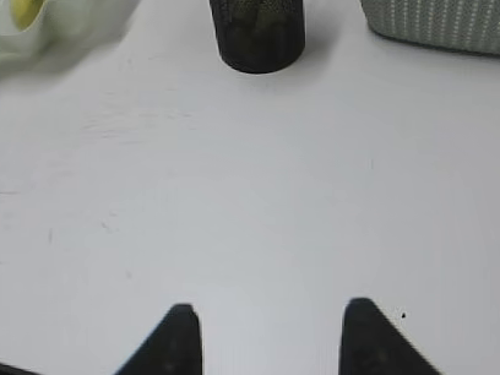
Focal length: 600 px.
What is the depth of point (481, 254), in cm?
37.9
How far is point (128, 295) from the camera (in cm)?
38.4
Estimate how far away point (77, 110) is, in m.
0.489
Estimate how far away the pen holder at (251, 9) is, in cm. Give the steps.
True span ≈ 7.2 cm
Opposite edges: (212, 15), (303, 9)
Span in the image = √((303 - 212)² + (15 - 9)²) = 91 px
Depth = focal length × true span / span in the image = 600 × 7.2 / 91 = 47.5 cm
